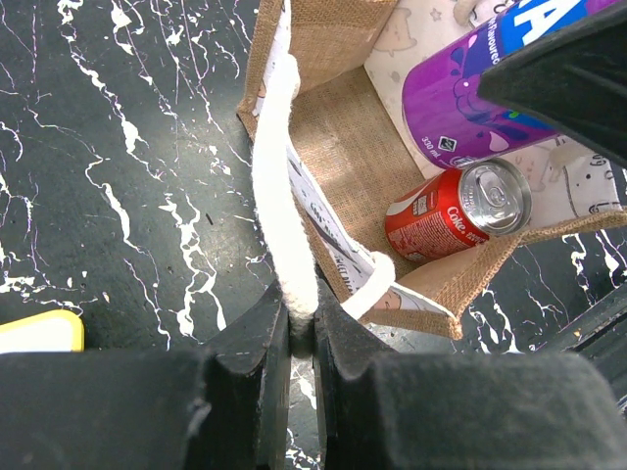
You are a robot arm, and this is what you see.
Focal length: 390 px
Guess how far the spot at (293, 164) is from the lens. Use m.
=> 0.195 metres
Is the spot at (592, 203) out past 0.1 metres from the camera?
=> Yes
Checking: how far is the spot at (592, 203) from the spot at (293, 208), in m?
=> 0.199 metres
For this image, determine the depth of the spot at (550, 35). Use m.
=> 0.139 metres
How far is the spot at (621, 122) from where the picture was taken, in m?
=> 0.138 metres
Which would the camera see as farther away: the spot at (293, 208) or the spot at (600, 326)?
=> The spot at (600, 326)
For this image, is the spot at (97, 144) less than 0.7 metres away from the camera?
=> Yes
